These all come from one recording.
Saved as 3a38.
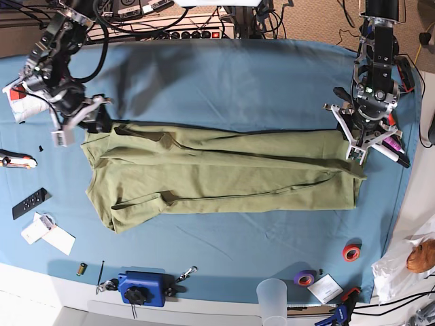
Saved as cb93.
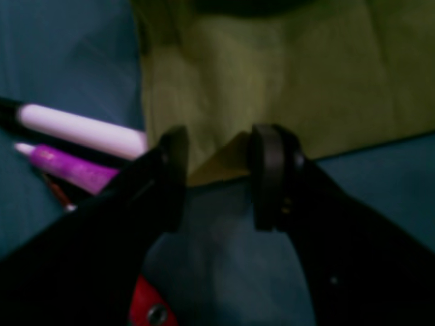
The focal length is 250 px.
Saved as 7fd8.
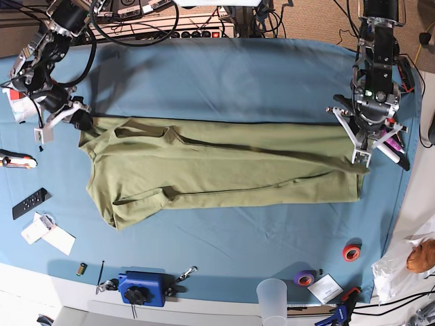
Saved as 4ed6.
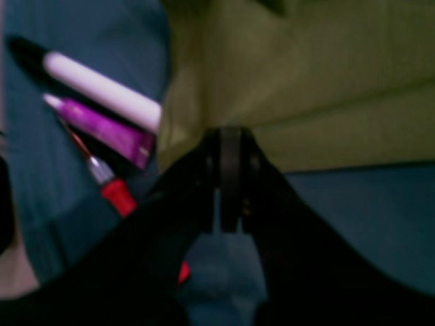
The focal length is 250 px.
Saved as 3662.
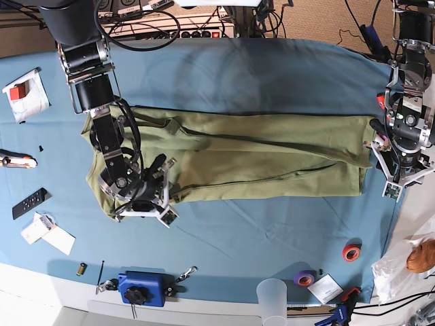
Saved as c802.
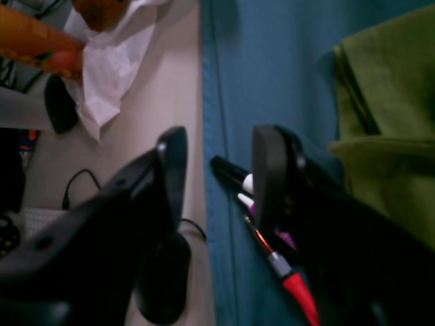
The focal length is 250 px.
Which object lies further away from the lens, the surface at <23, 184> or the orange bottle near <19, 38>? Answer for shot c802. the surface at <23, 184>
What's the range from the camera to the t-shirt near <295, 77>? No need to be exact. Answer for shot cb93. 5 in
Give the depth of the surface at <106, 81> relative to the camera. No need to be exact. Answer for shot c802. 13 in
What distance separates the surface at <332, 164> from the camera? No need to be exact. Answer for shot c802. 7 in
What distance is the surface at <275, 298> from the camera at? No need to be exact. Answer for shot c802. 8 in
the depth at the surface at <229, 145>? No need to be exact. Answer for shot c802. 10 in
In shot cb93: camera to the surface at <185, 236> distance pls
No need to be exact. 5 in
